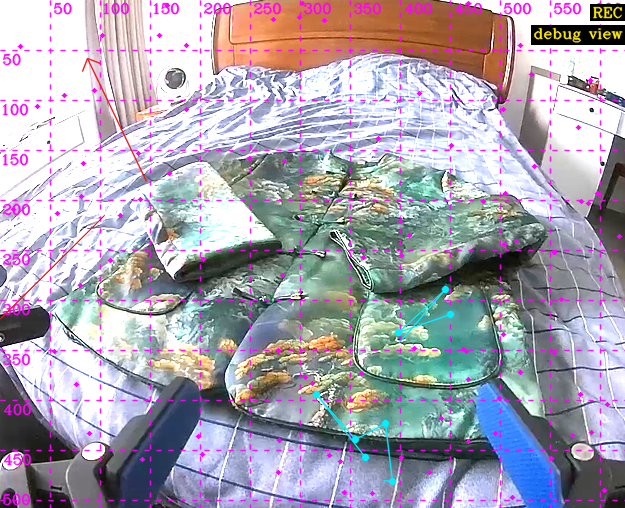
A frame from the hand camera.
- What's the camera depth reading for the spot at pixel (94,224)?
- 59.4 centimetres.
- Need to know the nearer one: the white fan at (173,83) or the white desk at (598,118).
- The white desk.
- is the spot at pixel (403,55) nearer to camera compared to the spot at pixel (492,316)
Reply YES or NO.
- NO.
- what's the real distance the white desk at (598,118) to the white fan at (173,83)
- 270.0 centimetres.
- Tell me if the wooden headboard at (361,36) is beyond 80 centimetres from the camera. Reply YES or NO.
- YES.
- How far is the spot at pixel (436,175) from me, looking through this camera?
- 62.2 centimetres.
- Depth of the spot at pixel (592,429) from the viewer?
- 21.0 centimetres.
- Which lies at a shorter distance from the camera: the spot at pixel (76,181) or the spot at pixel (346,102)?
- The spot at pixel (76,181).
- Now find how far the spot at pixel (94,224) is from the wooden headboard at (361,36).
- 177.2 centimetres.
